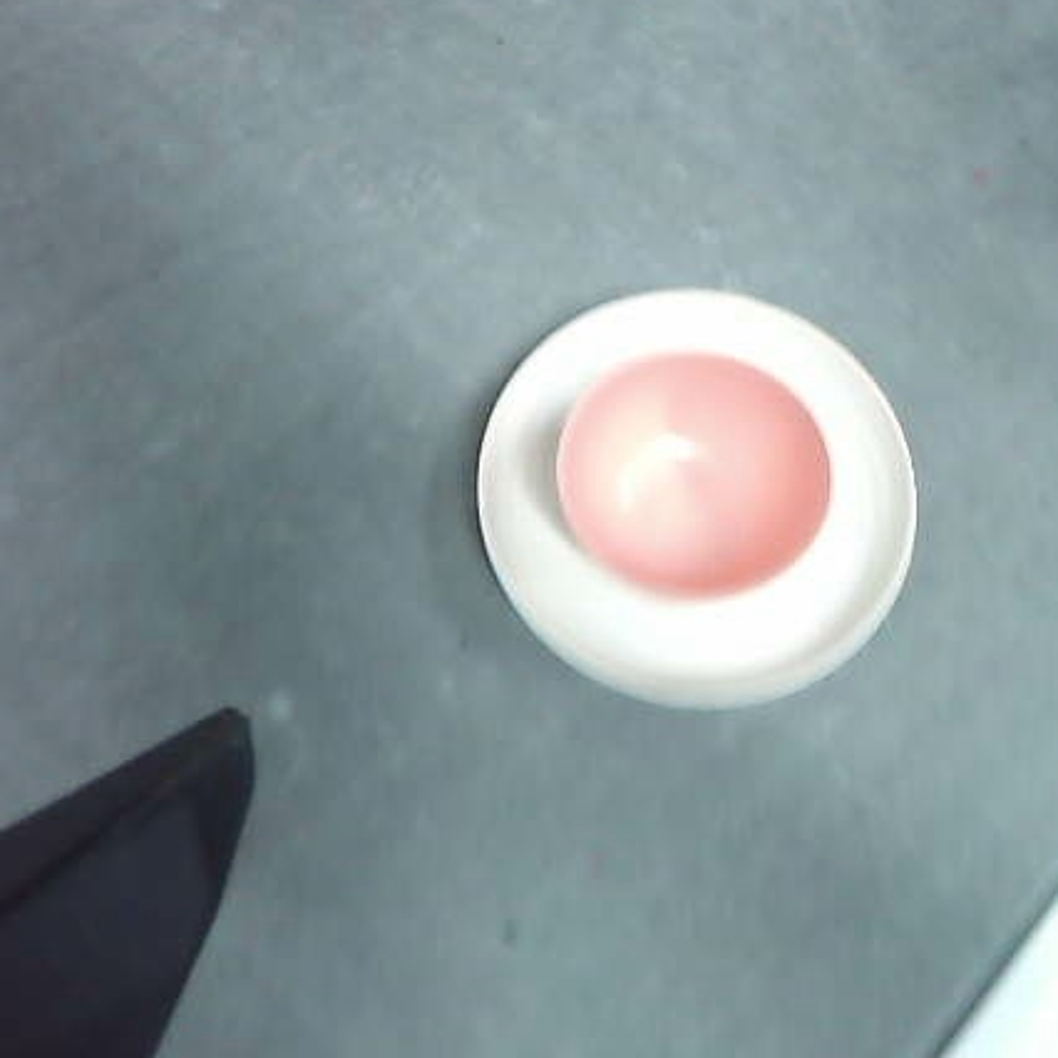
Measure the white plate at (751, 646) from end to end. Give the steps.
Real size ≈ 20.1 cm
Endpoints: (478, 499), (915, 499)
Size in the image = 915 - 478 = 437 px
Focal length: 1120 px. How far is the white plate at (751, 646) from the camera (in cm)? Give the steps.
Depth = focal length · real size / size in the image = 1120 · 20.1 / 437 = 51.5 cm
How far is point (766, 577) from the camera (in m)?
0.489
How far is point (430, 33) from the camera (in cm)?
62.7
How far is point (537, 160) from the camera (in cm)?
60.1
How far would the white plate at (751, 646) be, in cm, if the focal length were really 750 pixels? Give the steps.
Depth = focal length · real size / size in the image = 750 · 20.1 / 437 = 34.5 cm
